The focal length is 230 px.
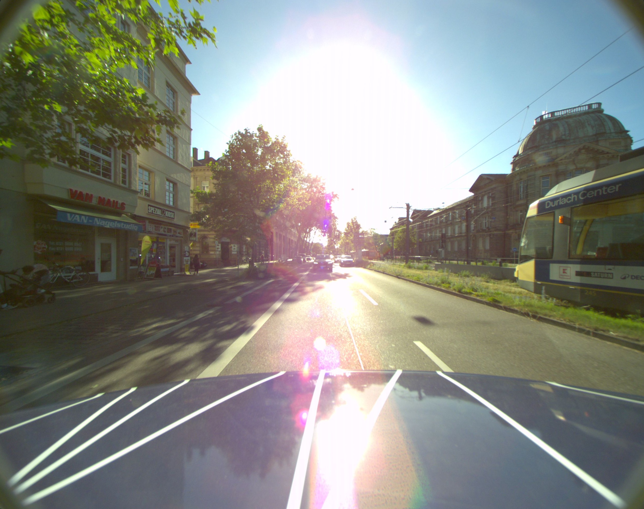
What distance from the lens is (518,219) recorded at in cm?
699

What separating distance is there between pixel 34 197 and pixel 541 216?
1686cm

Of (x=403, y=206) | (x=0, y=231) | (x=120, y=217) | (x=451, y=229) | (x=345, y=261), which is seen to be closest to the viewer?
(x=0, y=231)

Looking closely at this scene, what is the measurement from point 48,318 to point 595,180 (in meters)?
13.8

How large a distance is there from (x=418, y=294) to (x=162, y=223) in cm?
1623

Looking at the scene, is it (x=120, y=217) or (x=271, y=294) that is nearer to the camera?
(x=271, y=294)

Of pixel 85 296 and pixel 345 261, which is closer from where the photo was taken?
pixel 85 296

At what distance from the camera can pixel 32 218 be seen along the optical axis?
859 cm

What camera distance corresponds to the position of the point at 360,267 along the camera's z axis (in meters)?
25.8

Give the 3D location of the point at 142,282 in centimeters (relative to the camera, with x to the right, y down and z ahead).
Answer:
(-1023, 144, 1282)

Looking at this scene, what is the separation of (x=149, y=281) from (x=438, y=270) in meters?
19.2

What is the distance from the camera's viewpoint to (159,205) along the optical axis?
14973 millimetres

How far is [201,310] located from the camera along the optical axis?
7.41 m

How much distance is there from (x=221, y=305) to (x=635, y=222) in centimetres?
1065

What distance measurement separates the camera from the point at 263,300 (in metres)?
8.73

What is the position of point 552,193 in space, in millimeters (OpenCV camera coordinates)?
(6130, -1701, 6056)

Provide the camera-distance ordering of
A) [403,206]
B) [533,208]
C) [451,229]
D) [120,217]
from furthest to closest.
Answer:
[451,229]
[403,206]
[120,217]
[533,208]

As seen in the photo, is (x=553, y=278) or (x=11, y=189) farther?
(x=11, y=189)

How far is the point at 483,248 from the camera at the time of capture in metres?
51.0

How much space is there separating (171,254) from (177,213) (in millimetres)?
3131

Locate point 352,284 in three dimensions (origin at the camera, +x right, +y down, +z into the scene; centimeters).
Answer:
(161, 148, 1226)

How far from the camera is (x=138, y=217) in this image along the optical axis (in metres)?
13.1

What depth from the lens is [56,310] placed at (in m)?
6.70
